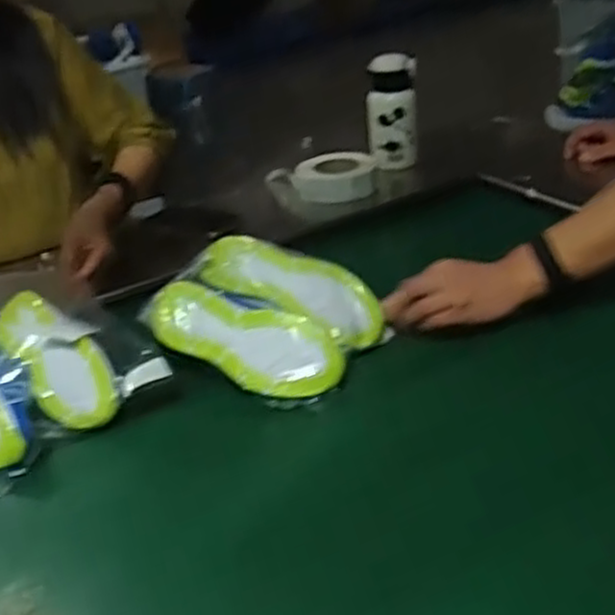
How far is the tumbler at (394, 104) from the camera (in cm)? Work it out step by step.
Opposite edges: (390, 52), (392, 170)
Actual span ≈ 20.6 cm
Span in pixels = √((392 − 390)² + (170 − 52)²) = 118 px
Focal length ≈ 770 px
Distance = focal length × actual span ÷ span in pixels = 770 × 20.6 ÷ 118 = 134.4 cm
